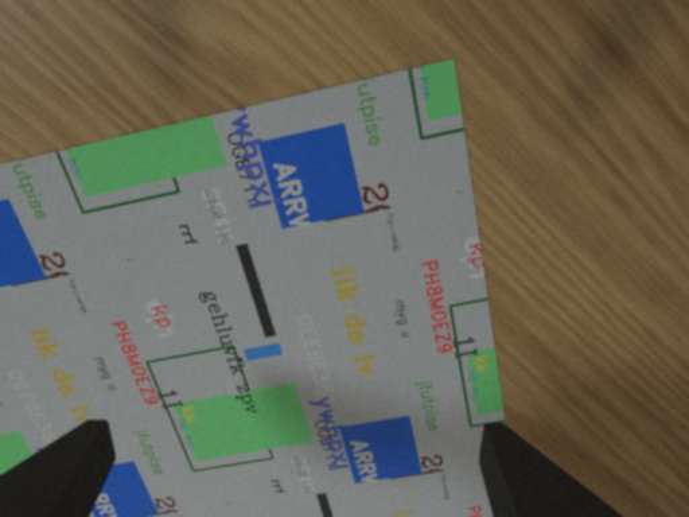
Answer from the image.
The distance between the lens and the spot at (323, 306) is 0.150 m.
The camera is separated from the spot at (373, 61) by 0.126 m.
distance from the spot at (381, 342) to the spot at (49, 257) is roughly 0.092 m
